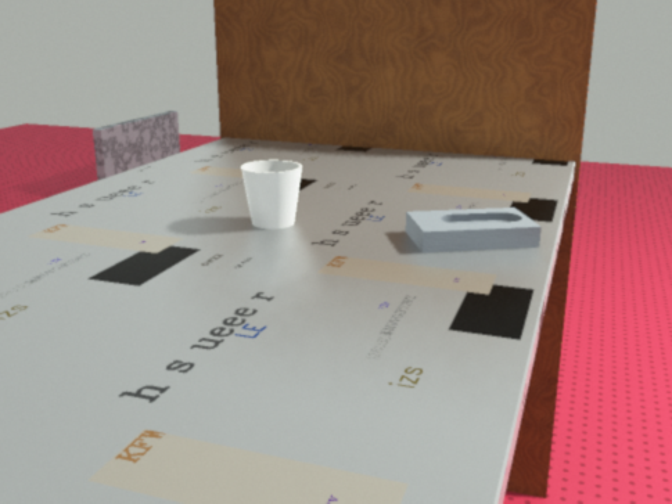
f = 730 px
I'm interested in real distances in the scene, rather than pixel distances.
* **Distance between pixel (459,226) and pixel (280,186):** 234 mm
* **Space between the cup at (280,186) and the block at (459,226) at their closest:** 146 mm
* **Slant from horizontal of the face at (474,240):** 90°
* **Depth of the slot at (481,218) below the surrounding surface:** 10 mm
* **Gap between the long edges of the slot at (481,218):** 44 mm
